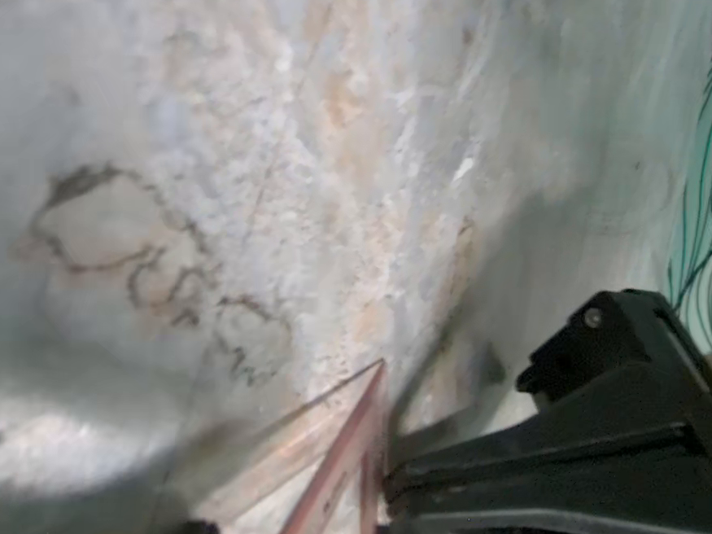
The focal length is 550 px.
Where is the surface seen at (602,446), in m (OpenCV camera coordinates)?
(0.066, 0.045, 0.161)

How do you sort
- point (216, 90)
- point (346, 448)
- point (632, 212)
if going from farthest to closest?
point (632, 212)
point (346, 448)
point (216, 90)

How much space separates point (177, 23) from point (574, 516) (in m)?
0.14

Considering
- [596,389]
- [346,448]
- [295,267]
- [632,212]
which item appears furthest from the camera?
[632,212]

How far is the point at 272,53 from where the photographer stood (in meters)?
0.09

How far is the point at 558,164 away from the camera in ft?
0.76

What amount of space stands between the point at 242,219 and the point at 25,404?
0.04 m

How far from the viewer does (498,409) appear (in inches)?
9.08

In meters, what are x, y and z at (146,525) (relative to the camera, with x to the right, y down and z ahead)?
(-0.034, 0.039, 0.087)

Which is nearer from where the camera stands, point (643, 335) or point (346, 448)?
point (346, 448)

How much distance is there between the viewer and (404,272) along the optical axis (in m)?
0.14

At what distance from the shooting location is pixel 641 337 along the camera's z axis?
0.614 feet

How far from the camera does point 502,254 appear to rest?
0.20 m

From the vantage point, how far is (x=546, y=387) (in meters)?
0.23

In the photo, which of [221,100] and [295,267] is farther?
[295,267]

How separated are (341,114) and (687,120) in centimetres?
50.8

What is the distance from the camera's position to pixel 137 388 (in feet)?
0.26

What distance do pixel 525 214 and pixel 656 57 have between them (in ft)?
0.67

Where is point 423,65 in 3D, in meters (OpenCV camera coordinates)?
(0.015, -0.044, 0.129)

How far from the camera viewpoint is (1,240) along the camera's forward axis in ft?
0.20

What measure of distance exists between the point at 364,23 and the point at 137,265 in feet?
0.21

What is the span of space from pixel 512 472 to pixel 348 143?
0.10 m
